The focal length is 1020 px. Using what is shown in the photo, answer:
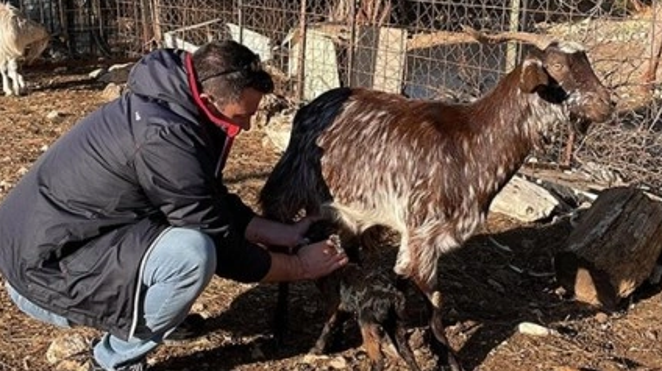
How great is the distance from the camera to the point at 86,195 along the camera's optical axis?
10.8 feet

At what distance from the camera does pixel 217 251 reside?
131 inches

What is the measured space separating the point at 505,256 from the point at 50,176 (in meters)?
2.62

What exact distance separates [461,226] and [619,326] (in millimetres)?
1023

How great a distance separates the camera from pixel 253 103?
10.8 ft

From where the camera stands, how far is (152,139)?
3160mm

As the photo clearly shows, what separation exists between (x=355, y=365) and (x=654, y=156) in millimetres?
3336

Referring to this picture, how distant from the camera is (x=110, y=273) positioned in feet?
10.7

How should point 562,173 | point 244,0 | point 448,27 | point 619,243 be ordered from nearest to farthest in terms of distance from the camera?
point 619,243
point 562,173
point 448,27
point 244,0

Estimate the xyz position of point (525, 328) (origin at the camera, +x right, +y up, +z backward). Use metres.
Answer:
(0.81, -0.59, -4.22)

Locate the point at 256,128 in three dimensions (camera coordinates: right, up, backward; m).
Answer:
(-0.58, 0.45, -8.14)

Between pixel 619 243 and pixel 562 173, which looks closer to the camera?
pixel 619 243

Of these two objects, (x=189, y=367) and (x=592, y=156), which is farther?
(x=592, y=156)

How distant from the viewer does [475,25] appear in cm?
867

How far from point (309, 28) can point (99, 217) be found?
200 inches

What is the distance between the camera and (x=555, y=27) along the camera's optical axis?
7767mm

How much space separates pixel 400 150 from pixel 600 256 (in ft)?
4.14

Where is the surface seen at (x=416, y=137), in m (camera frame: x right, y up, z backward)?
(0.33, 0.19, -3.97)

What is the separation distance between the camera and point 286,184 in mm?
4099

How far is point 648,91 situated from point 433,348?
118 inches

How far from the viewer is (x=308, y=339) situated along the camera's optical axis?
4.12 meters

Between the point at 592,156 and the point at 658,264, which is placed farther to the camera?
the point at 592,156

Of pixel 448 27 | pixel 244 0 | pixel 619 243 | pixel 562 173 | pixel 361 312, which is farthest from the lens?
pixel 244 0
